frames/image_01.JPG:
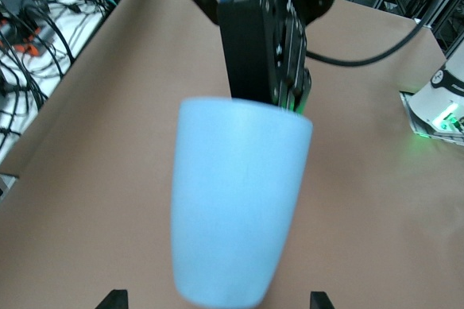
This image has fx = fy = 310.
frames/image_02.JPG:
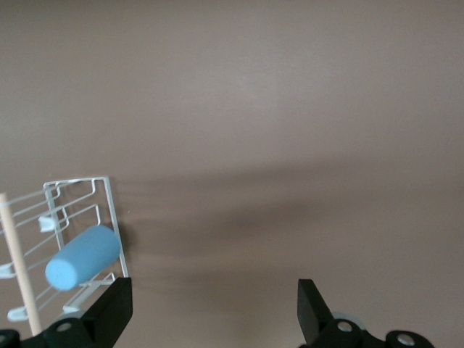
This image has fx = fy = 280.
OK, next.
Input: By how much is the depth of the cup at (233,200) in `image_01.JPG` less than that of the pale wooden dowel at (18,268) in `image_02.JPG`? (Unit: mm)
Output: 243 millimeters.
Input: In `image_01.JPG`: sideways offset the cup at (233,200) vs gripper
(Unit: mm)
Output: 7 millimeters right.
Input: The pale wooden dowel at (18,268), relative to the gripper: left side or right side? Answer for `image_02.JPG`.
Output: Left.
